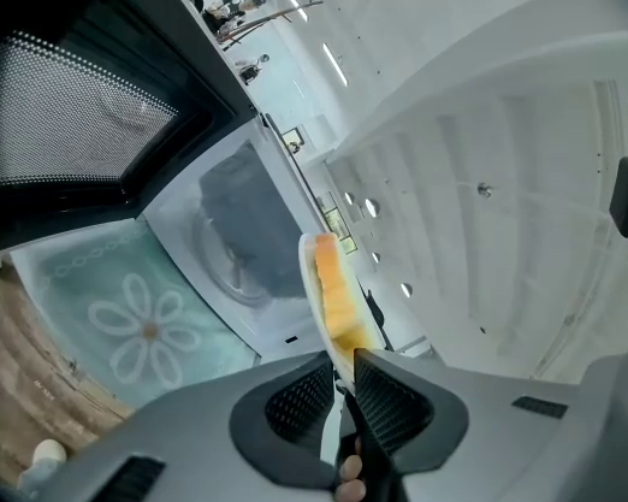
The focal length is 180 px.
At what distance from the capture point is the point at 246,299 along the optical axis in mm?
345

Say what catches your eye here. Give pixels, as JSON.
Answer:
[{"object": "pale cloth", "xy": [134, 323]}]

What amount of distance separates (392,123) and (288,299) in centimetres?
290.1

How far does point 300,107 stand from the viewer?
387.2 centimetres

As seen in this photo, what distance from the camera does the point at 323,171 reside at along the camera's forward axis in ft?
18.974

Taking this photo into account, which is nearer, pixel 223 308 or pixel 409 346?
pixel 223 308

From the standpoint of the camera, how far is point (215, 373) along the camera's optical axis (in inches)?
9.28

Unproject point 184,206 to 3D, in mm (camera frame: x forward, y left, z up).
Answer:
(295, 231, 82)

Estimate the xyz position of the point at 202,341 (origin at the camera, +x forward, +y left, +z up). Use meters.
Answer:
(0.251, 0.181, -0.139)

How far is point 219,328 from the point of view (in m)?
0.298

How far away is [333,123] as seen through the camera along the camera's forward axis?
423.9 centimetres

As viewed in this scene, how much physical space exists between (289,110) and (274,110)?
0.342 m

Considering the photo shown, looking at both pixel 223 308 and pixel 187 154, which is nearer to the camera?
pixel 187 154

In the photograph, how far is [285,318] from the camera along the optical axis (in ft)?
1.093

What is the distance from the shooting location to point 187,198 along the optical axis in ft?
0.972

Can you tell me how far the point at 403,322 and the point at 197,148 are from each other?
22.166 ft

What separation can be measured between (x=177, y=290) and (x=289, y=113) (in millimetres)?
4974

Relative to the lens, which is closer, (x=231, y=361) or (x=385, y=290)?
(x=231, y=361)
